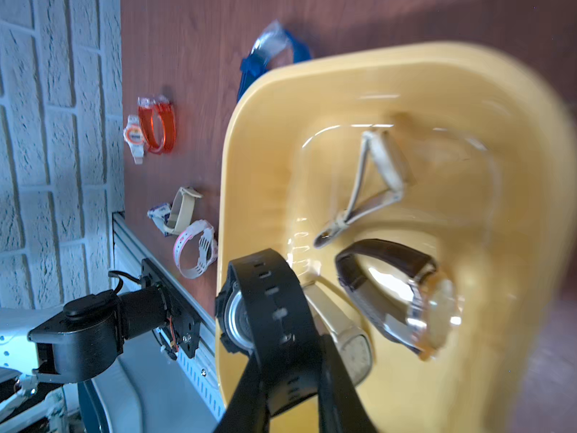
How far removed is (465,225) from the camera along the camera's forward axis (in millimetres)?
127

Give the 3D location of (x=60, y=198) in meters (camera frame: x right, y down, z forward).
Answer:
(-0.466, -0.034, 0.514)

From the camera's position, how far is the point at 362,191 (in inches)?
6.31

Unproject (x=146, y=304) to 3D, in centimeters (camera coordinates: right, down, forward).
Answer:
(-20.8, 12.1, 36.8)

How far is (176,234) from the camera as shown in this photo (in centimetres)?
32.2

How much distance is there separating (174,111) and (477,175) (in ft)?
1.102

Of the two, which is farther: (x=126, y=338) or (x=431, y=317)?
(x=126, y=338)

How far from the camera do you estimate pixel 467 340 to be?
133 millimetres

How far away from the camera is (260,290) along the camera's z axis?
85 millimetres

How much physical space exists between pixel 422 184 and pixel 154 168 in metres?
0.380

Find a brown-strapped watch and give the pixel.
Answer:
(385, 254)

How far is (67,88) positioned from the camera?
0.472 meters

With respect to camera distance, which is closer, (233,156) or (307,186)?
(233,156)

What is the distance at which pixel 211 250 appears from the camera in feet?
0.973

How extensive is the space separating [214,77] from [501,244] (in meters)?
0.276

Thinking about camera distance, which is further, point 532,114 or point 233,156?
point 233,156

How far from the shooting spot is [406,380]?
0.516 feet

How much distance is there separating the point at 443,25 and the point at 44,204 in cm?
68.4
